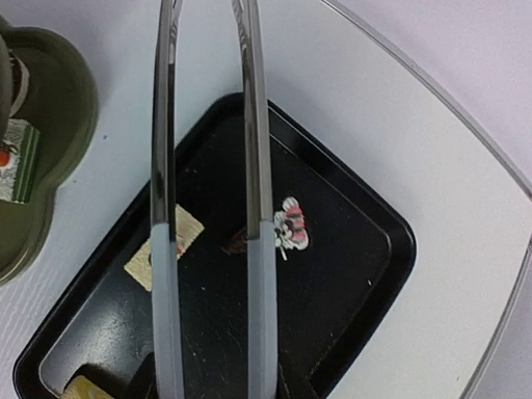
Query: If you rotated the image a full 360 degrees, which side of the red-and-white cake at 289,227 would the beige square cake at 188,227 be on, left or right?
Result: left
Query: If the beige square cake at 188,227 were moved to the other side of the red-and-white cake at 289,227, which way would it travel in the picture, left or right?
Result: right
